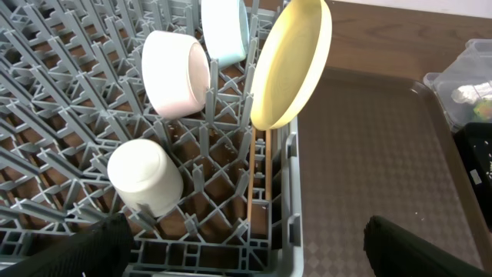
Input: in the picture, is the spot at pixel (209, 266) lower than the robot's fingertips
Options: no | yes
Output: yes
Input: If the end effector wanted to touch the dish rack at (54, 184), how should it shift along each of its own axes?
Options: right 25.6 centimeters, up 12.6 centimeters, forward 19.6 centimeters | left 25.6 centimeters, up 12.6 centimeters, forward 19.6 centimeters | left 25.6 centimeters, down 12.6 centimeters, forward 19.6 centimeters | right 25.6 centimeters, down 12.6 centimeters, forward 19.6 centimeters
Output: left 25.6 centimeters, down 12.6 centimeters, forward 19.6 centimeters
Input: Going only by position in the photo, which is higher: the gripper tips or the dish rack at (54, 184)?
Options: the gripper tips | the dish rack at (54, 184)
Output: the dish rack at (54, 184)
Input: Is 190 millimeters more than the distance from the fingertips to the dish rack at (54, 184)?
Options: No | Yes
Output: No
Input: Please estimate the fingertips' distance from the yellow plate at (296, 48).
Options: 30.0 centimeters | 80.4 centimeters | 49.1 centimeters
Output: 30.0 centimeters
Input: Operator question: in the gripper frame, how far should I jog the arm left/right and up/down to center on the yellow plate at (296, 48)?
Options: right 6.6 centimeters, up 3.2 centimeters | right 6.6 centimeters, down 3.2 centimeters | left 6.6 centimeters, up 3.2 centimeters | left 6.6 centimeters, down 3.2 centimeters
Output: right 6.6 centimeters, up 3.2 centimeters
